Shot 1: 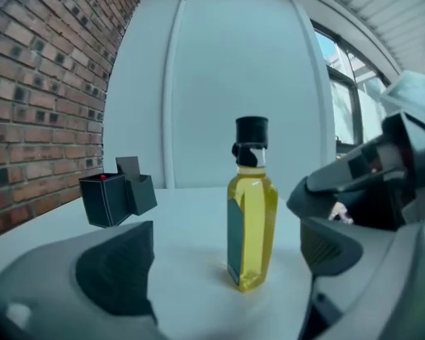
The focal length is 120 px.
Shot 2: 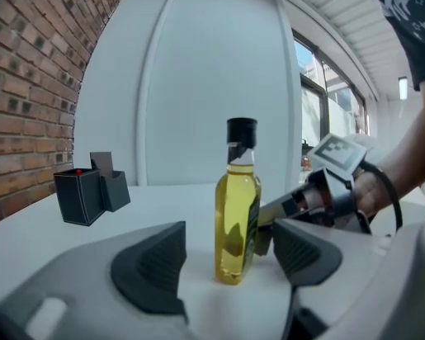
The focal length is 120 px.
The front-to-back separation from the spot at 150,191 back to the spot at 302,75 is 416 millimeters.
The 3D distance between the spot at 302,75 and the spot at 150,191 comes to 1654 millimeters.
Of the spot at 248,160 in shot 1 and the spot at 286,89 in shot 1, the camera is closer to the spot at 248,160 in shot 1.
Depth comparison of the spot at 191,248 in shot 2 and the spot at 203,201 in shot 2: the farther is the spot at 203,201 in shot 2.
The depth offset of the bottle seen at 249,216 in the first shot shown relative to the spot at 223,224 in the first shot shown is -179 millimeters.
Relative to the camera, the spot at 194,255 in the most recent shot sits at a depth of 190 millimeters.
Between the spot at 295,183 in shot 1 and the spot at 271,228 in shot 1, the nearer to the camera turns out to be the spot at 271,228 in shot 1.
